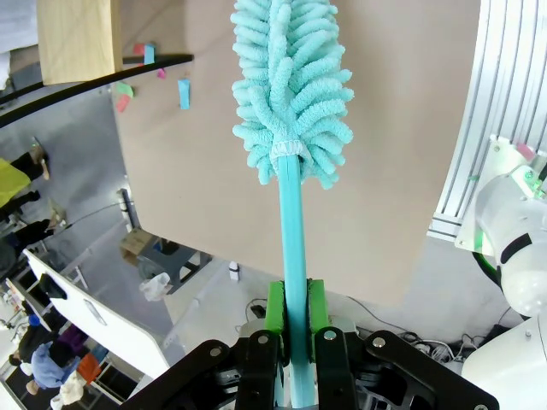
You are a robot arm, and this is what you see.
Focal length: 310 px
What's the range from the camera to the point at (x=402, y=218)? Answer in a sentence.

It's roughly 17.6 inches from the lens.

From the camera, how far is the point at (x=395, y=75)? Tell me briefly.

13.6 inches or so.

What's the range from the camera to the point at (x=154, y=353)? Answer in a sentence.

I'd say 48.1 inches.

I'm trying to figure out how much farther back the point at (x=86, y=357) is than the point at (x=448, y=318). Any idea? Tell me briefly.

90.3 inches.

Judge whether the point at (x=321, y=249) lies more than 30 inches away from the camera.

Nope.

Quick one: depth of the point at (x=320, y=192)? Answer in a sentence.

I'd say 18.8 inches.

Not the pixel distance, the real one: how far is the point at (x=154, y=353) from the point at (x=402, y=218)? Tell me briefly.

~49.1 inches

